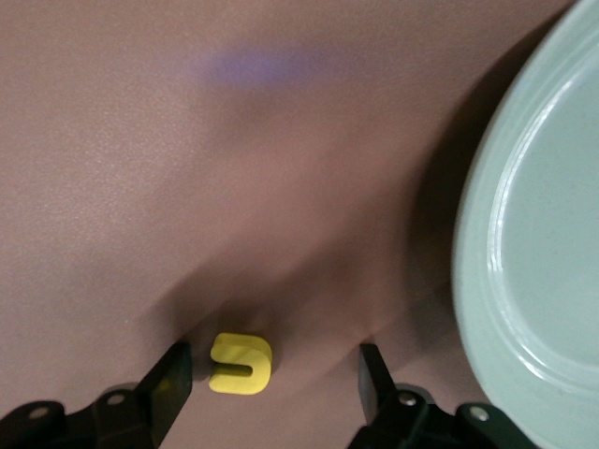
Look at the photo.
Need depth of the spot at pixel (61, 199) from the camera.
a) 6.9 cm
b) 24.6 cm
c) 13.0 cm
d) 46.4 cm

c

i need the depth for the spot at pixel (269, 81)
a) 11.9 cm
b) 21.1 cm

a

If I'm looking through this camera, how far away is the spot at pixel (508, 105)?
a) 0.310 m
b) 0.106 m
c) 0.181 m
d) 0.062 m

b

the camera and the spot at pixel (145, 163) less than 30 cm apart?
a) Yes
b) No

a

